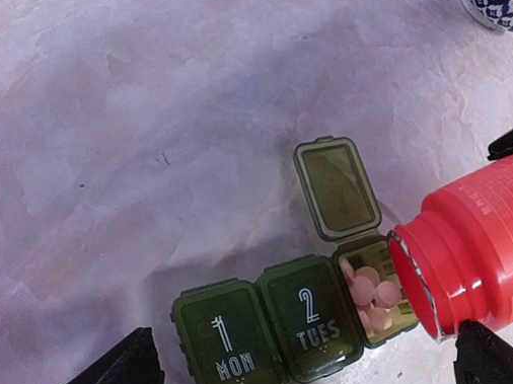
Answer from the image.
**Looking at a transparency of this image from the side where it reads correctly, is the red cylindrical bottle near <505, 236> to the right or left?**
right

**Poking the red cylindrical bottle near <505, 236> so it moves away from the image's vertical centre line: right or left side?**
left

